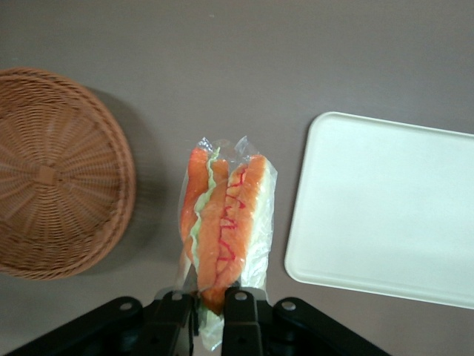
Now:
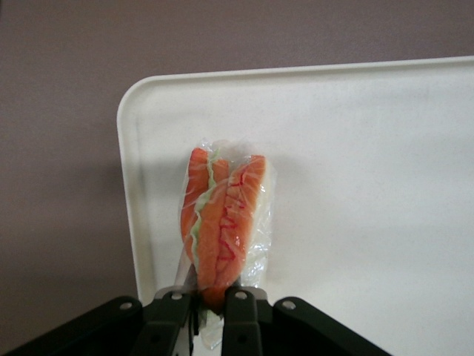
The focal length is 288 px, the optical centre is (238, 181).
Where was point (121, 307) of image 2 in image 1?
on the gripper
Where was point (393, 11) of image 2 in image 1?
[454, 106]
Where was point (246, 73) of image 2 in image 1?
[378, 119]
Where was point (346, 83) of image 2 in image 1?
[425, 135]
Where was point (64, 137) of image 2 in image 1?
[272, 130]
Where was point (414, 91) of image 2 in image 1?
[456, 146]
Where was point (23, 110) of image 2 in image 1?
[254, 111]
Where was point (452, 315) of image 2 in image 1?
[451, 266]
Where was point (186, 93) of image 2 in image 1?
[345, 122]
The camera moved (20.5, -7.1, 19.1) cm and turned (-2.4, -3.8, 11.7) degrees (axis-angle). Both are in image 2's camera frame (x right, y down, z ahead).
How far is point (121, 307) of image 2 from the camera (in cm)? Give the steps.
Same point in image 1: it moves with the camera, so can't triangulate
Depth ≈ 10.7 cm
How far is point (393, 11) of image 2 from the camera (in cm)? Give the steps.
Same point in image 1: (454, 106)
Lens distortion: small
Corrected for the turn = (454, 106) rotated by (2.4, 3.8, -11.7) degrees = (466, 41)
Parallax in x = 466 - 393 = 73 px
Pixels from centre = 466 - 238 = 228 px
Depth = (focal length × move right - pixels from centre × move ahead) / parallax = (288 × 20.5 - 228 × 19.1) / 73 = (5904 - 4354.8) / 73 = 1549.2 / 73 = 21.2 cm
